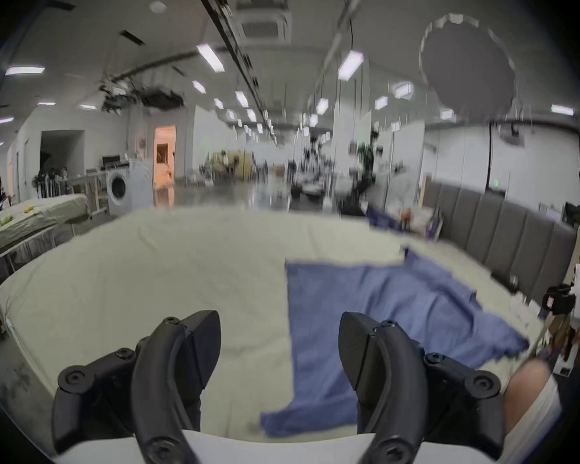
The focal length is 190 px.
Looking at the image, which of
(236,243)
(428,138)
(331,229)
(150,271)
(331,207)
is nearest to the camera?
(150,271)

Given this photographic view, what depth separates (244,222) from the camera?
2.877ft

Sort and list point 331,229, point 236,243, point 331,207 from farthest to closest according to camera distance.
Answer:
1. point 331,207
2. point 331,229
3. point 236,243

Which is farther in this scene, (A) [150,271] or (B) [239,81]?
(B) [239,81]

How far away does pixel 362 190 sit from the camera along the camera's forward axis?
2670 mm

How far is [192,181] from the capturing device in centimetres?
609.4

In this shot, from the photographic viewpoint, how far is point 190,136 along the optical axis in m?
5.718

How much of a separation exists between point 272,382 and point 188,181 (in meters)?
7.238

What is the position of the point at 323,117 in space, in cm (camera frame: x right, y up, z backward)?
(139.6, 467.6, -670.3)

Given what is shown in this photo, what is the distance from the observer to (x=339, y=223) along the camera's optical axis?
3.331 feet

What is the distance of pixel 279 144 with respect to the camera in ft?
23.341

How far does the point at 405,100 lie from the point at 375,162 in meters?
6.705

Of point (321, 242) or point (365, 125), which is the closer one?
point (321, 242)

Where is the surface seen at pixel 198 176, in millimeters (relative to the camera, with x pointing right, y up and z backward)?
(-3322, 2038, -6095)

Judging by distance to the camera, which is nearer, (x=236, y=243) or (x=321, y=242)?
(x=236, y=243)

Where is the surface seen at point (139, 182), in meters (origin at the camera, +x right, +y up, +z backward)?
(-2.189, 0.739, -2.089)

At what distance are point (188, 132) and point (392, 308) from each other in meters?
7.703

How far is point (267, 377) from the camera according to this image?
8.30 inches

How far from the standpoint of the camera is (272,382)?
20.3 cm

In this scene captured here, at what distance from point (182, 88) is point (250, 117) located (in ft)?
10.222

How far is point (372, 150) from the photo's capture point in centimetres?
240.8

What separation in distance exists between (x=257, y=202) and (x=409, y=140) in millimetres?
3290

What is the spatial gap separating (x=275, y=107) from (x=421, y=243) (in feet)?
25.642
